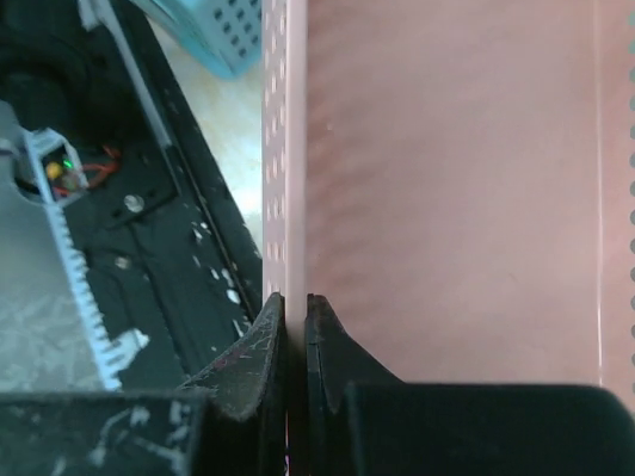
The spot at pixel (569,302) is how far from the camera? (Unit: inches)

9.9 inches.

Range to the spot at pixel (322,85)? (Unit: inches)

8.4 inches.

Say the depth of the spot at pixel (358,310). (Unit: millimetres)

218 millimetres.

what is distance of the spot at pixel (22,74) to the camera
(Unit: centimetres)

28.6 centimetres.

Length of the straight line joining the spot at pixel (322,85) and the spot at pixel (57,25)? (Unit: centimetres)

20.3 centimetres.

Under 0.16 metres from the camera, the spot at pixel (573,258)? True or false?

False.

